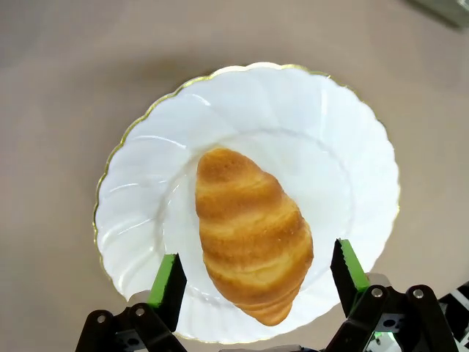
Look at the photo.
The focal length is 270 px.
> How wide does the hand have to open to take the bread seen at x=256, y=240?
It measures about 66 mm.
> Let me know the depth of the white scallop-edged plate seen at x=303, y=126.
That's 153 mm.
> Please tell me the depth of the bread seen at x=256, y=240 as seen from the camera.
Maybe 138 mm.
